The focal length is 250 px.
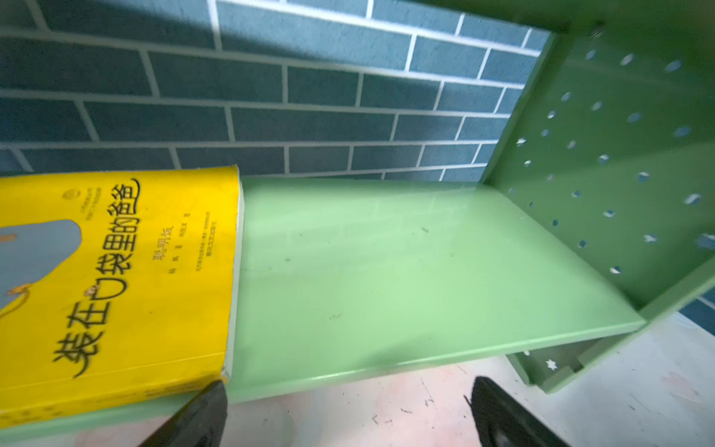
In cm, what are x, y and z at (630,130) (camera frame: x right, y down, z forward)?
(22.2, -8.2, 19.8)

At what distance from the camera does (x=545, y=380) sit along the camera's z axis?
254mm

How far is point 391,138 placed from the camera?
37.4 cm

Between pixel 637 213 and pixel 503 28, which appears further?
pixel 503 28

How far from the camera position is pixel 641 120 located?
0.629 ft

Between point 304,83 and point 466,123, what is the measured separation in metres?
0.271

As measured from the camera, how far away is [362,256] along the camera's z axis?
18.8cm

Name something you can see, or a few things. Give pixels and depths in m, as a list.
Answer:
- bright yellow book (116, 289): 0.123 m

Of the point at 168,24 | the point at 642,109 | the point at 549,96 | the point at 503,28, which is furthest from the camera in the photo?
the point at 503,28

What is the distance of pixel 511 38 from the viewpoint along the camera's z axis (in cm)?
35.1

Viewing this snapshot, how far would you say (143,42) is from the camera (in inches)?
8.85

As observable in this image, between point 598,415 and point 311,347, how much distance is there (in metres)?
0.324

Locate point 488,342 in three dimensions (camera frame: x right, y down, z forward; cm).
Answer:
(8.3, 5.6, 14.9)

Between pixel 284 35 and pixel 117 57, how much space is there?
0.493 ft

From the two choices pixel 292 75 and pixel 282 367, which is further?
pixel 292 75

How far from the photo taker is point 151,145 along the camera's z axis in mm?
270

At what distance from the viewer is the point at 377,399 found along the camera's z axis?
23.6 centimetres
